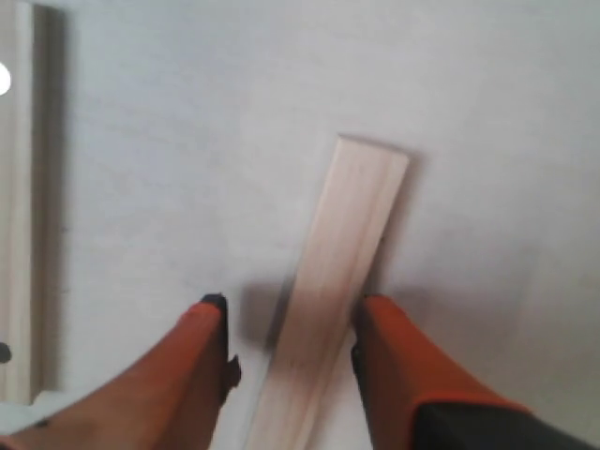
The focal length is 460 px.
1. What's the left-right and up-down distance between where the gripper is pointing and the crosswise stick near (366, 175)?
1.8 cm to the right / 3.8 cm up
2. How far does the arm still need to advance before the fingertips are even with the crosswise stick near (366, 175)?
1.1 cm
